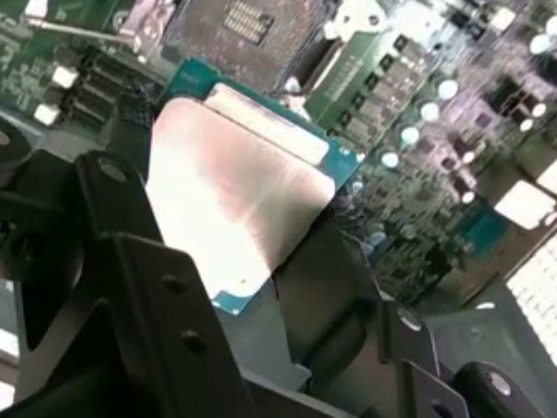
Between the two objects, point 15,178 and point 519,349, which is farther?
point 519,349

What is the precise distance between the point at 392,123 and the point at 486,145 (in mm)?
47

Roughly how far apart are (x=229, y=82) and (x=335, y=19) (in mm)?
171

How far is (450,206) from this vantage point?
1.138 ft

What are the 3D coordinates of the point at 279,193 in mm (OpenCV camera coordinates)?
(0, -3, 146)

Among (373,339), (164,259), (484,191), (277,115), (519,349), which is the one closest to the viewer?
(164,259)

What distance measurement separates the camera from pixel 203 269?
15.5 centimetres

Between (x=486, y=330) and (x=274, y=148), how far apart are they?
202 mm

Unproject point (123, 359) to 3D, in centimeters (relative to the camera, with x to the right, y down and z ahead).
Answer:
(-1.8, 1.8, 7.6)

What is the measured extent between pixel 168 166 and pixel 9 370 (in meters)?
0.094

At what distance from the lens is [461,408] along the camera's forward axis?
0.325 feet

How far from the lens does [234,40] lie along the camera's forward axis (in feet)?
0.963

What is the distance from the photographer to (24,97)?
0.981ft

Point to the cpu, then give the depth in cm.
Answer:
(237,188), 14.4 cm

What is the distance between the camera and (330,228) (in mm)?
147

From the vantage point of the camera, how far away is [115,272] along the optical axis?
0.084 metres

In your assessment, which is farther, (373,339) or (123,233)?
(373,339)

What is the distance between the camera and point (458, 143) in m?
0.327
